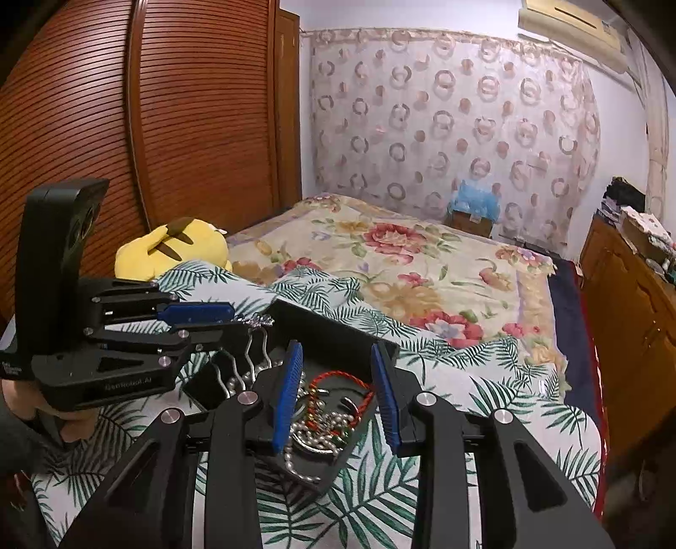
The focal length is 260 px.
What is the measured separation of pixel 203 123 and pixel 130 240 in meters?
0.53

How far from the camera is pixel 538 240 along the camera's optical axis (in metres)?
1.48

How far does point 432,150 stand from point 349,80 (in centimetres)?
87.1

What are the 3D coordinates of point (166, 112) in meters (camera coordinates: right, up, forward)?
(-0.597, 0.608, 0.615)

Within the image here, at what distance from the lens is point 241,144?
0.99 metres

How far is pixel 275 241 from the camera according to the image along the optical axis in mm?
993

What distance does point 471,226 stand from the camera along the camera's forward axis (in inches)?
60.24

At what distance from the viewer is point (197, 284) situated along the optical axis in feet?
1.21

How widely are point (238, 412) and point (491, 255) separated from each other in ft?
3.87

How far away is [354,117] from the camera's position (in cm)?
174.9

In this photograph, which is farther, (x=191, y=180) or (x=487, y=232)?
(x=487, y=232)

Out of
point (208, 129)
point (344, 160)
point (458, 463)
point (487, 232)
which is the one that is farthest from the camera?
point (344, 160)

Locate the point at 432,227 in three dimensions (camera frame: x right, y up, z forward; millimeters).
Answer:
(468, 280, 1185)

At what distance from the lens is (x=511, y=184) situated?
1452 mm

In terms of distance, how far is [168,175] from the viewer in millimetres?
741

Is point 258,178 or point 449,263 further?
point 258,178

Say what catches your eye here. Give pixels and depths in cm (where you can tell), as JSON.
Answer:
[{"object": "yellow plush toy", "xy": [177, 249], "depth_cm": 62.4}, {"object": "red cord", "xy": [338, 380]}, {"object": "wooden wardrobe", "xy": [126, 126]}]

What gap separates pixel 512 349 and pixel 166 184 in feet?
3.87
